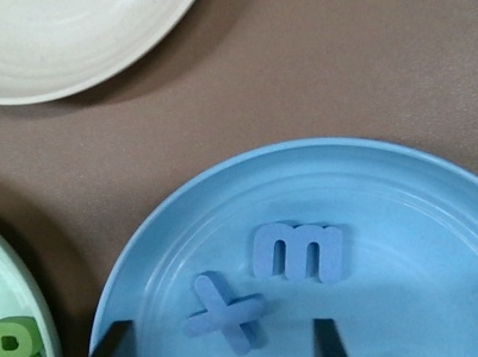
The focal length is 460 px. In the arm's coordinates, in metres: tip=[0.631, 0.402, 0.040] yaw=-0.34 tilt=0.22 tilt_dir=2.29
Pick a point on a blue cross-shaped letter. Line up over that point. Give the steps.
Blue cross-shaped letter: at (225, 315)
Where the gripper would land: (243, 308)
Offset right in the picture ≈ -0.008 m
Offset up in the picture ≈ -0.004 m
Picture right, in the arm's axes = (cos(yaw), sin(yaw)) = (cos(-0.34), sin(-0.34)) = (0.943, -0.333)
Picture up, in the arm's axes = (-sin(yaw), cos(yaw)) = (0.333, 0.943)
Move = offset right × picture right + offset up × picture up = -0.008 × (0.943, -0.333) + (-0.004) × (0.333, 0.943) = (-0.009, -0.001) m
New position = tip + move = (0.631, 0.402) + (-0.009, -0.001) = (0.622, 0.401) m
Distance to move = √((-0.009)² + (-0.001)²) = 0.009 m
Lined up before the move (within 0.02 m)? 0.009 < 0.02, so yes
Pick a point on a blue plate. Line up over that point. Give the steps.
Blue plate: at (457, 293)
Where the gripper would land: (243, 308)
Offset right in the picture ≈ 0.087 m
Offset up in the picture ≈ 0.009 m
Picture right, in the arm's axes = (cos(yaw), sin(yaw)) = (cos(-0.34), sin(-0.34)) = (0.943, -0.333)
Picture up, in the arm's axes = (-sin(yaw), cos(yaw)) = (0.333, 0.943)
Move = offset right × picture right + offset up × picture up = 0.087 × (0.943, -0.333) + 0.009 × (0.333, 0.943) = (0.085, -0.020) m
New position = tip + move = (0.631, 0.402) + (0.085, -0.020) = (0.716, 0.382) m
Distance to move = √(0.085² + (-0.020)²) = 0.087 m
Lined up before the move (within 0.02 m)? 0.087 ≥ 0.02, so no
